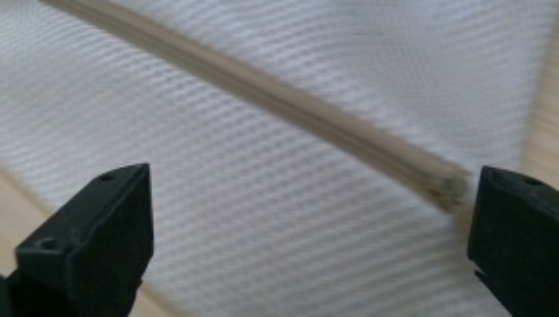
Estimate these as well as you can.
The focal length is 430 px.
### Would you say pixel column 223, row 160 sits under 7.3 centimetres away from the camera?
No

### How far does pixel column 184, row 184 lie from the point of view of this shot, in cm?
14 centimetres

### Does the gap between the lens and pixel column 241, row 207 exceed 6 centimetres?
Yes

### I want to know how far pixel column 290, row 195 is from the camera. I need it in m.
0.12 metres

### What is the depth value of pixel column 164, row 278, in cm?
13 centimetres

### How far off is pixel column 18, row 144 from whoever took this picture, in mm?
176 millimetres

